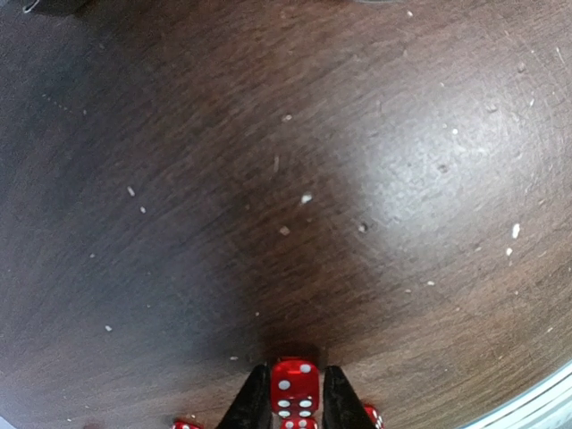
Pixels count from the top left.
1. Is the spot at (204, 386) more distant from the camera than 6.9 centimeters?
yes
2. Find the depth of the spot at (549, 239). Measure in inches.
3.0 inches
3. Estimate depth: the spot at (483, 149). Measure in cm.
6.6 centimeters
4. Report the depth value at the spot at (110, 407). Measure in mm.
123 millimeters
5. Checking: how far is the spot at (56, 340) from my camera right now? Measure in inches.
3.9 inches
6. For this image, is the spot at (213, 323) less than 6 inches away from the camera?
yes
